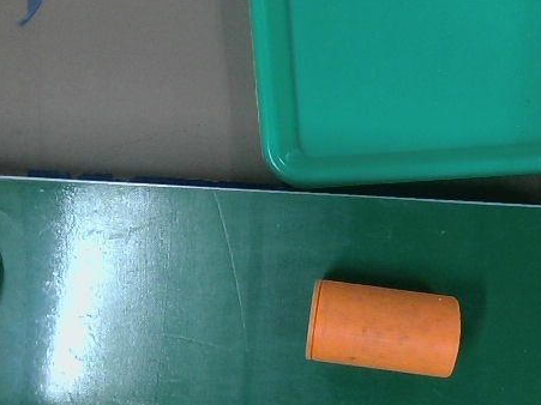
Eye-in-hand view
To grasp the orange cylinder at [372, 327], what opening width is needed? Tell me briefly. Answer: I'd say 44 millimetres.
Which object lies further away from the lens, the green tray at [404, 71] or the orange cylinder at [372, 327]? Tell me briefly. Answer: The green tray sits farther back.
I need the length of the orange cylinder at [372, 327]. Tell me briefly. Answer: Approximately 82 millimetres.
